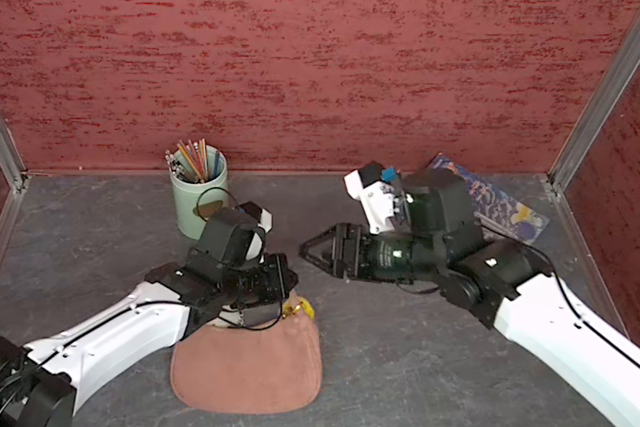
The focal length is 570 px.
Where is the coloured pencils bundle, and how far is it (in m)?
(197, 160), 1.060 m
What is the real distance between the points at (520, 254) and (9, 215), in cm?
103.6
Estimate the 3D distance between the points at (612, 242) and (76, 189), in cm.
108.3
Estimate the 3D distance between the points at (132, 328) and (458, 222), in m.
0.348
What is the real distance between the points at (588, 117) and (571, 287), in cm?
34.0
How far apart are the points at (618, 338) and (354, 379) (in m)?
0.502
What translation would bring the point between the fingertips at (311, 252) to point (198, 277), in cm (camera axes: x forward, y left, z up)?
-8.3, 14.2, -2.5
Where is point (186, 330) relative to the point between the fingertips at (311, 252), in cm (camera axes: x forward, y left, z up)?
-12.1, 15.1, -8.2
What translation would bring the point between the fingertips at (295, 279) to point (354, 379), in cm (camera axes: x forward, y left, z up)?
6.7, -10.1, -17.2
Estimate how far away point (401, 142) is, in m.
1.209
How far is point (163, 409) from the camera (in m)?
0.904
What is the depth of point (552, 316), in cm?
51.2
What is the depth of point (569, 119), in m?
1.155
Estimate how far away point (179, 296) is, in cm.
62.6
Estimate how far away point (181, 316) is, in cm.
61.2
